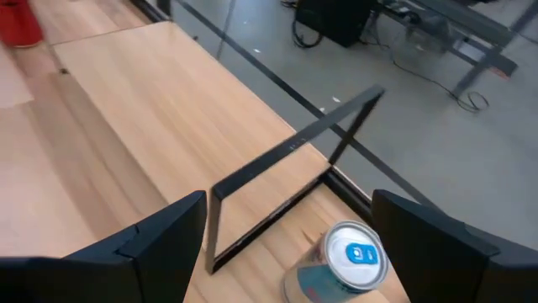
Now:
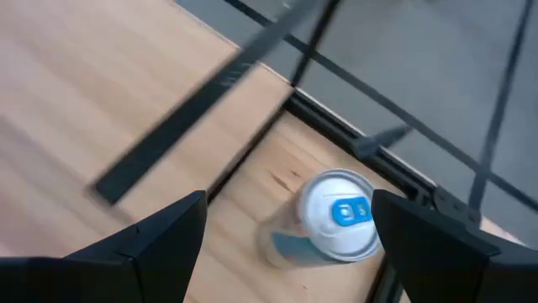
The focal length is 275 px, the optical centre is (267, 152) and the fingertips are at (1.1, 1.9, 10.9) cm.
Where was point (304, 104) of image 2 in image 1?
[338, 179]
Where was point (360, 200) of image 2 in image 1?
[368, 247]
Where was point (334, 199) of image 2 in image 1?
[349, 242]
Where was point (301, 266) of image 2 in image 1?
[320, 301]
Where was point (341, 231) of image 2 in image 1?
[355, 266]
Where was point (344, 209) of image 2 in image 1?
[356, 251]
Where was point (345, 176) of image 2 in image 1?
[357, 227]
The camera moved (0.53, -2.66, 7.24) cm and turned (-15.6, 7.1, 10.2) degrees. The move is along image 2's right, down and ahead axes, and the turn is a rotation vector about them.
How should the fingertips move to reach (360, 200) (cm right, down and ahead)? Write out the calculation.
In image 1: (368, 247)
Lens distortion: small
With the camera's turn undone = (368, 247) rotated by (15.6, -7.1, -10.2) degrees = (335, 152)
Disparity in y = 152 - 200 = -48 px
Pixels from centre = 152 - 152 = 0 px
Depth = (focal length · move down - pixels from centre · move ahead) / disparity = (275 · (-2.66) - 0 · 7.24) / (-48) = (-731.5 - 0) / (-48) = -731.5 / (-48) = 15.2 cm
Right of the camera = (x - centre x) · depth / focal length = (360 - 267) · 15.2 / 275 = 5.1 cm
Down from the camera = (y - centre y) · depth / focal length = (200 - 152) · 15.2 / 275 = 2.7 cm
From the fingertips = (right, down, depth) - fingertips = (5.1, 2.7, 15.2) - (1.1, 1.9, 10.9) = (4.0, 0.8, 4.3) cm
Between the fingers? no
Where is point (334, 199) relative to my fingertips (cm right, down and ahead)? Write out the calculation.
In image 1: (349, 242)
Lens distortion: small
With the camera's turn undone = (349, 242) rotated by (15.6, -7.1, -10.2) degrees = (317, 151)
Disparity in y = 151 - 199 = -48 px
Pixels from centre = 151 - 152 = -1 px
Depth = (focal length · move down - pixels from centre · move ahead) / disparity = (275 · (-2.66) - (-1) · 7.24) / (-48) = (-731.5 - (-7.24)) / (-48) = -724.26 / (-48) = 15.1 cm
Right of the camera = (x - centre x) · depth / focal length = (334 - 267) · 15.1 / 275 = 3.7 cm
Down from the camera = (y - centre y) · depth / focal length = (199 - 152) · 15.1 / 275 = 2.6 cm
From the fingertips = (right, down, depth) - fingertips = (3.7, 2.6, 15.1) - (1.1, 1.9, 10.9) = (2.6, 0.7, 4.2) cm
Between the fingers? no
